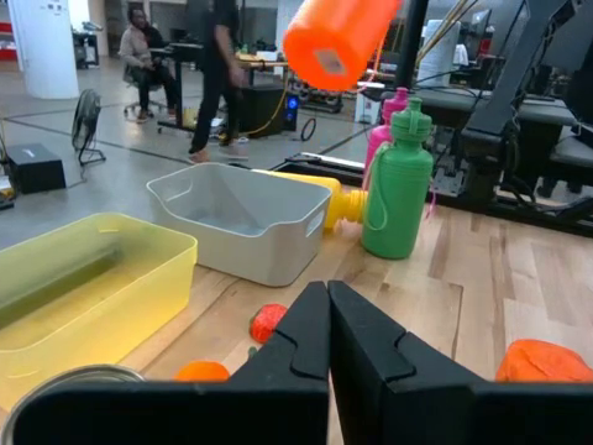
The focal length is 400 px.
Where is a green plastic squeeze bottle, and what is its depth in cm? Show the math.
Location: (402, 167)
Edge pixels: (386, 258), (415, 97)
Apparent size = sqrt((415 - 386)^2 + (258 - 97)^2) = 164 px
True size: about 19.7 cm
Distance from the camera = focal length * true size / apparent size = 400 * 19.7 / 164 = 48.0 cm
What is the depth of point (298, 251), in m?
0.429
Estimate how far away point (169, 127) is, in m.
4.850
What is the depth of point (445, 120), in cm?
99.0
